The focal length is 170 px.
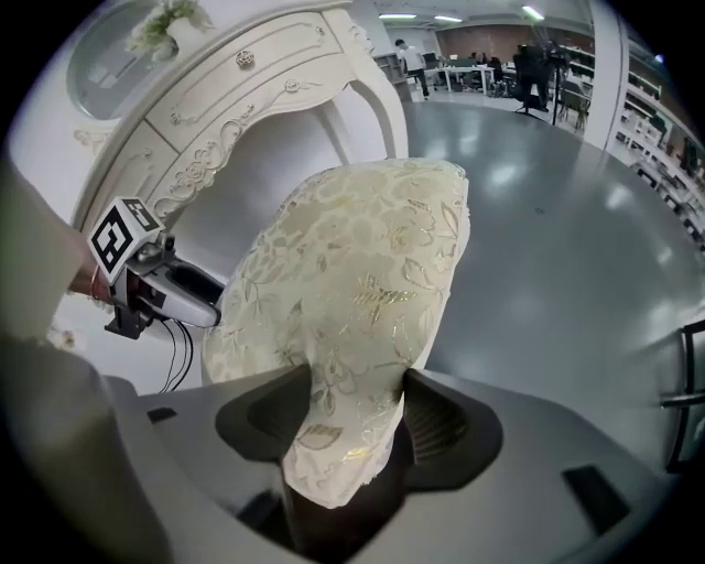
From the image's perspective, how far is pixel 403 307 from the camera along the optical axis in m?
0.100

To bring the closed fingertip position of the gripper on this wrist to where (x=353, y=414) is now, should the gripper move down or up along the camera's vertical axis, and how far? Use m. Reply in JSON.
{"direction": "down", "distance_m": 0.027}

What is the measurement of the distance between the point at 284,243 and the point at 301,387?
4.70 inches

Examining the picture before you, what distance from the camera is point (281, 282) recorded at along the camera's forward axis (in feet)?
0.438

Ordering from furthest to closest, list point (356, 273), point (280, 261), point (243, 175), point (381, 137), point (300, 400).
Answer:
point (381, 137)
point (243, 175)
point (280, 261)
point (356, 273)
point (300, 400)

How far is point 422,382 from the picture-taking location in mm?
70

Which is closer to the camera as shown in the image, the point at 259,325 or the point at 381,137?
the point at 259,325

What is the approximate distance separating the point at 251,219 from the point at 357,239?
0.827 m

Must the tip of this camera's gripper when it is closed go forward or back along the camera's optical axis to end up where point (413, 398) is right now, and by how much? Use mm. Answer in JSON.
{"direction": "back", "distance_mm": 32}

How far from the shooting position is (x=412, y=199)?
123 millimetres

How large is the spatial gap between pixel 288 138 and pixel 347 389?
86.2cm

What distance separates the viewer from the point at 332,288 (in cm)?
11.9

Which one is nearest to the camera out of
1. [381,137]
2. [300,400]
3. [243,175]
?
[300,400]

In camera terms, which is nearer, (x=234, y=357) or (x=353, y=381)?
(x=353, y=381)

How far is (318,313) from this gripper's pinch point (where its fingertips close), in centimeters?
4.0

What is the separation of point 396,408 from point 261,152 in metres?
0.864

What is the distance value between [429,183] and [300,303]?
14.9 cm

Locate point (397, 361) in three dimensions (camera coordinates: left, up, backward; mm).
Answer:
(-24, -43, -91)

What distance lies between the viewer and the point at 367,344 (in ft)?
0.324

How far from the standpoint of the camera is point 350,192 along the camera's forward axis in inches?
5.62

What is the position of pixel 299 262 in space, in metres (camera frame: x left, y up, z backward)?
(0.047, 0.020, -0.135)

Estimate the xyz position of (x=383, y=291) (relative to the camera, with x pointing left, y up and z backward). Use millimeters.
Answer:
(-18, -3, -106)

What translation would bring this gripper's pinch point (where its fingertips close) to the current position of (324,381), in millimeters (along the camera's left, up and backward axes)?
(13, -9, 7)

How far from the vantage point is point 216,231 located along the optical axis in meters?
0.643

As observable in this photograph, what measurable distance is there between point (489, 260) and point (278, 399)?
0.651m

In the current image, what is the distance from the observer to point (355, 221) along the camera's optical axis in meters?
0.130

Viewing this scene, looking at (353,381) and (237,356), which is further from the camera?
(237,356)
